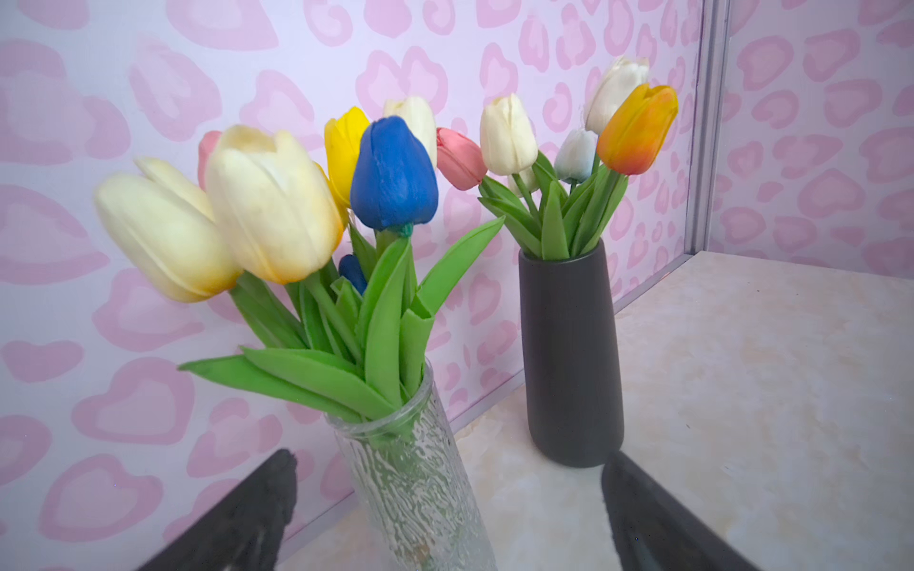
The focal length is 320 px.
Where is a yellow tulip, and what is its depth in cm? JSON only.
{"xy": [630, 143], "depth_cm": 17.6}
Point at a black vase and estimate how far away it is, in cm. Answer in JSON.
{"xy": [576, 423], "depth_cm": 30.2}
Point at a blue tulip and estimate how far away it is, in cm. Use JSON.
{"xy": [395, 183], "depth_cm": 12.3}
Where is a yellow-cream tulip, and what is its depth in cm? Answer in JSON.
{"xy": [268, 191], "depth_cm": 9.2}
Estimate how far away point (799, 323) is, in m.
0.425
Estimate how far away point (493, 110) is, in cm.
19.3
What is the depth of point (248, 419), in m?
0.304
